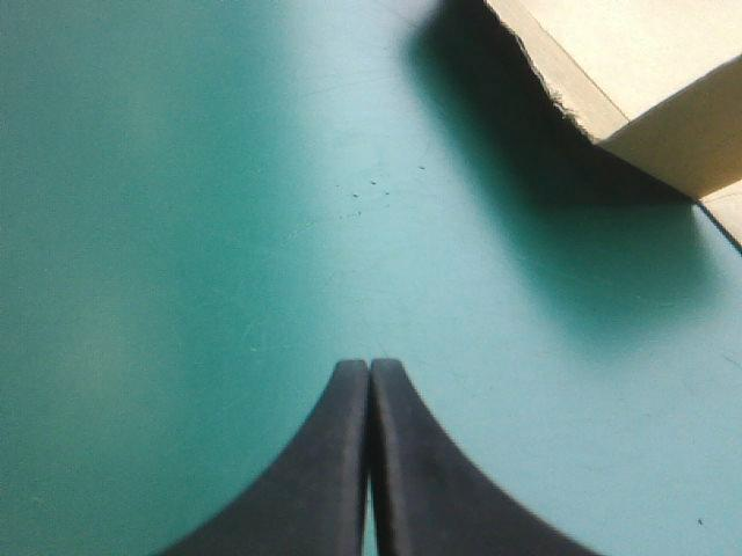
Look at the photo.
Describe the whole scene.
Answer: The view looks onto a smooth green surface with a few small dark marks on it. Part of a tan cardboard box sticks into the upper right corner and casts a dark shadow. Two dark gripper fingers, tapering to a point together, reach in from the bottom edge.
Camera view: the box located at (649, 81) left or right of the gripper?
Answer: Right
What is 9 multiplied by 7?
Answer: 63
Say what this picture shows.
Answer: A dark two-fingered gripper points at a bare green surface, with part of a tan cardboard box at the upper right.
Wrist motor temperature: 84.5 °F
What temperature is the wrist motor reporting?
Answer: 84.5 °F
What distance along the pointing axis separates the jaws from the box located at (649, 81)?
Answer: Roughly 250 millimetres
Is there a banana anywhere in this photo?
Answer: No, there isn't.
